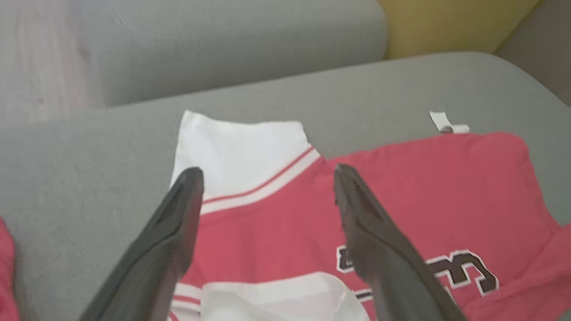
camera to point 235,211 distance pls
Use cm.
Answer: 29.6
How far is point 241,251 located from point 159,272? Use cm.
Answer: 21.0
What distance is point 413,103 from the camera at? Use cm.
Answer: 47.0
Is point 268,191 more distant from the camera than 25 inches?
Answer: No.
